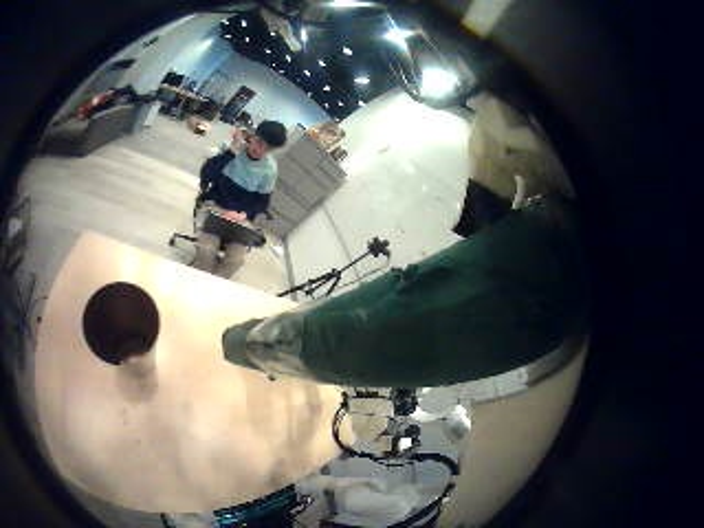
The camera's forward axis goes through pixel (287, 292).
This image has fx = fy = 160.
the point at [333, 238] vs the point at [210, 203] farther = the point at [333, 238]
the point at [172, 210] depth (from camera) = 1.40 metres
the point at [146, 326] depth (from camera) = 0.22 metres
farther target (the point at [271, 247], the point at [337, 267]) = the point at [271, 247]
